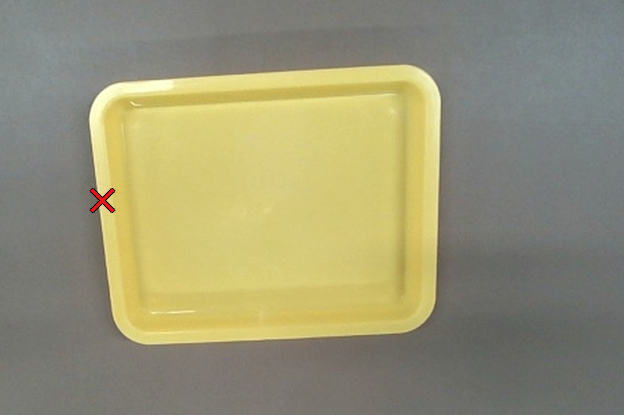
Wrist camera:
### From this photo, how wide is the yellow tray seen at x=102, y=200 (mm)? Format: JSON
{"value_mm": 338}

